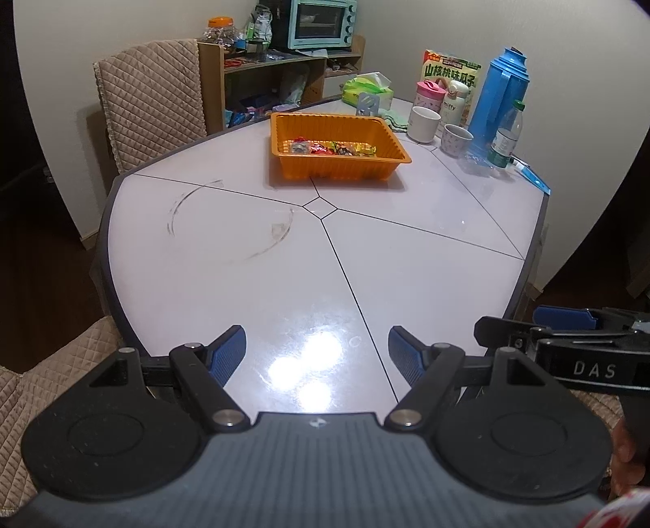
As far as I can tell, the orange tray near column 390, row 140 is 632 mm from the camera.
The spot at pixel column 193, row 209 lies at roughly 506 mm from the camera.
The distance from the camera to the spot at pixel column 395, row 479 is 41 mm.
The distance between the lens and the spot at pixel column 490, row 85 is 644 mm.
